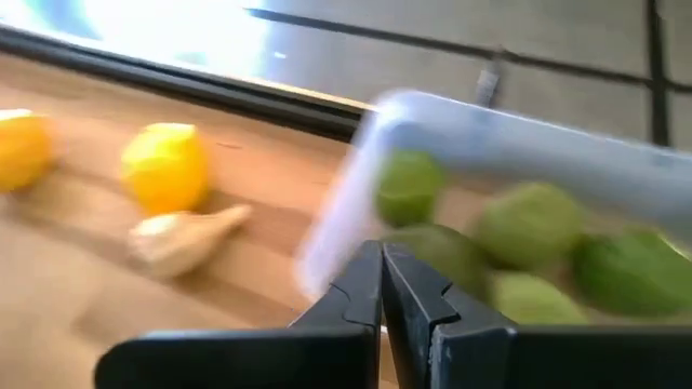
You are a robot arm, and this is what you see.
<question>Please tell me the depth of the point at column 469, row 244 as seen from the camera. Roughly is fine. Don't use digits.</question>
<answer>Seventeen centimetres</answer>
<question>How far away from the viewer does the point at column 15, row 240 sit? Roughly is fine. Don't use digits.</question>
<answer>Twenty-four centimetres</answer>
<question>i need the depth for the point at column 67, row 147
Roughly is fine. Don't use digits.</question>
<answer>Twenty-eight centimetres</answer>
